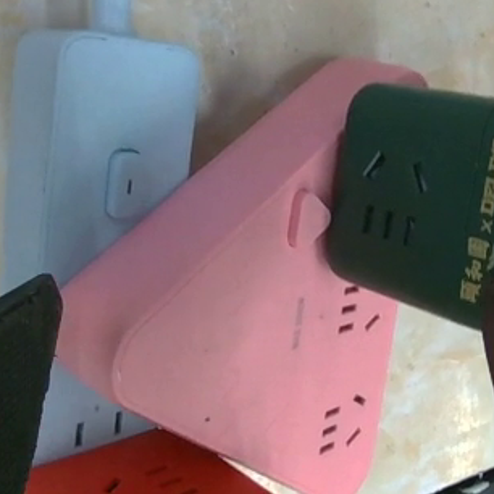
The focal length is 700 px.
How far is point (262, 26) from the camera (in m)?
0.225
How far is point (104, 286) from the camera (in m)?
0.171
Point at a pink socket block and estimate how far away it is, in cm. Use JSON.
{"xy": [218, 333], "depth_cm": 17.9}
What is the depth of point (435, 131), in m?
0.173
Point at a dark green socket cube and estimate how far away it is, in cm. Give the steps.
Position in the image: (475, 184)
Edges: (454, 320), (487, 98)
Size in pixels = sqrt((487 - 454)**2 + (320 - 98)**2) = 224 px
Actual size ~ 5.5 cm
Depth = focal length * actual size / size in pixels = 700 * 5.5 / 224 = 17.2 cm
